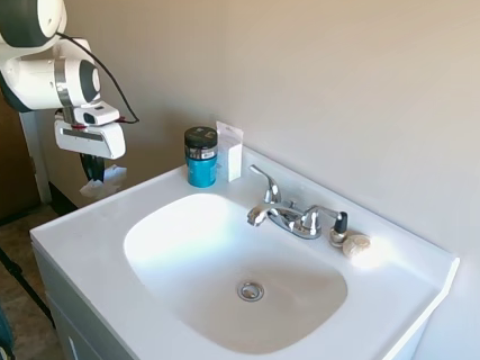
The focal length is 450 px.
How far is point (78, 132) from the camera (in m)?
1.01
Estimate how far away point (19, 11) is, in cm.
46.3
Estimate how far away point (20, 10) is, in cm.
46.3
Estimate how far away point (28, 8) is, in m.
0.47
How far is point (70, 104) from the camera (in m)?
0.88
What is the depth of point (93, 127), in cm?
96.0
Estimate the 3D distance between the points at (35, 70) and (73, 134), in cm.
21.1
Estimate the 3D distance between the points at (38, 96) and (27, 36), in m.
0.39
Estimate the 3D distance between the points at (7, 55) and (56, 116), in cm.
35.9
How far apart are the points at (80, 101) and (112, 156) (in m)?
0.15
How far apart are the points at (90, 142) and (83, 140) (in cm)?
2.2
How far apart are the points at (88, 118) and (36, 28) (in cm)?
47.3
